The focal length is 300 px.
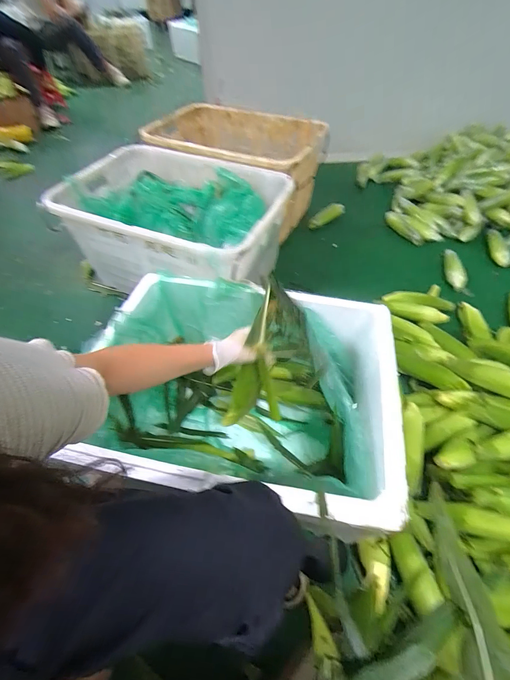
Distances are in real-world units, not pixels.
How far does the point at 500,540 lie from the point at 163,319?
865 mm

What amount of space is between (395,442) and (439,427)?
1.095 ft

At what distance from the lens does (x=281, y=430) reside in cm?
79.3

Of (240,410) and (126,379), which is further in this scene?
(240,410)

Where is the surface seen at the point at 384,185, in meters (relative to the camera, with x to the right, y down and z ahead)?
(0.681, -0.810, 1.569)

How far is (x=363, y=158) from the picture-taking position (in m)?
1.742

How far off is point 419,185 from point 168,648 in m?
1.863

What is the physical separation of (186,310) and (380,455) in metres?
0.565

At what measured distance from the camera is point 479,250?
1264 mm

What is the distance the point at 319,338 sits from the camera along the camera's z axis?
0.702m

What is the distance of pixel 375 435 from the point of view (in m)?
0.532

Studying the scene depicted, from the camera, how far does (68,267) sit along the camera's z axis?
1.158 metres

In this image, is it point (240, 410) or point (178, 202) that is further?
point (178, 202)

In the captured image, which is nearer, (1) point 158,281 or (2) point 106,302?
(1) point 158,281

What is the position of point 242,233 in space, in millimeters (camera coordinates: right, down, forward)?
(-36, -307, 862)

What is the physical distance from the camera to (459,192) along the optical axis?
1376 millimetres

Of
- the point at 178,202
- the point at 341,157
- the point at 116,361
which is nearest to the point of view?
the point at 116,361

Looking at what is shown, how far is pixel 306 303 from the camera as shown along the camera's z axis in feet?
2.286

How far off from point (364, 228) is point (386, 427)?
3.810 feet

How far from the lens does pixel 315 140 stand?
1.212 m

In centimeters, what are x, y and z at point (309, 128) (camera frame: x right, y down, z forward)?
(21.7, -83.7, 118.3)

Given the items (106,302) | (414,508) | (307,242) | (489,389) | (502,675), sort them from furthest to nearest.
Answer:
(307,242) → (106,302) → (489,389) → (414,508) → (502,675)

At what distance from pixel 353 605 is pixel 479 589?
118 mm
